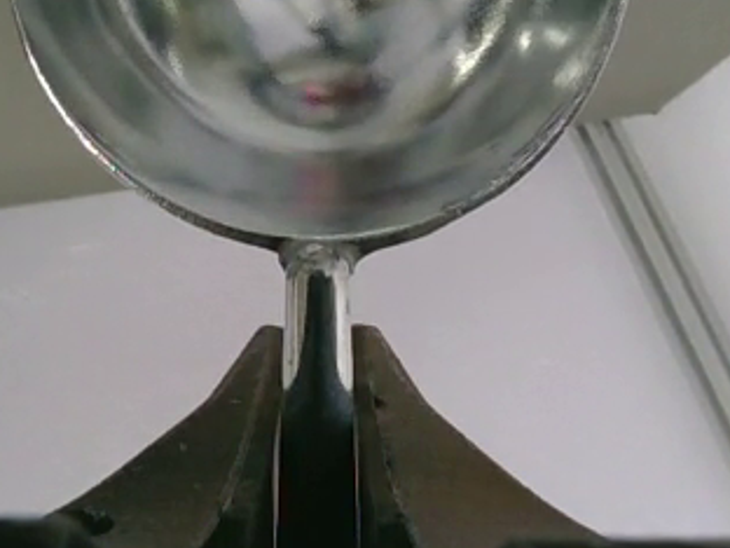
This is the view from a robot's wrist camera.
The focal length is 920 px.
How far are the point at (485, 43) and the point at (188, 50) from each other (m)? 0.037
Report the depth value at the point at (394, 55). (in m) 0.114
Less than 0.26 m between the lens and the point at (581, 488)? No.
What's the depth to the point at (485, 43) (m)? 0.113
